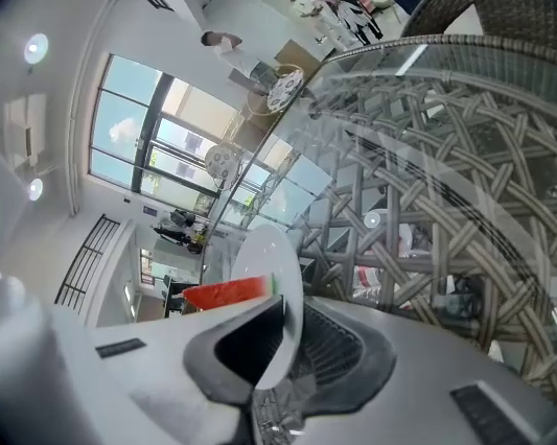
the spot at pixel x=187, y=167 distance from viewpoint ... 375.9 cm.
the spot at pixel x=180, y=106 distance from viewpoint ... 282.2 cm.
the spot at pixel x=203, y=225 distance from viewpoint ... 442.7 cm.
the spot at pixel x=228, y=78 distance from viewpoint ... 242.6 cm.
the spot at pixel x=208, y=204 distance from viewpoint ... 458.5 cm.
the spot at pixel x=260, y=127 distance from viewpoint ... 251.2 cm.
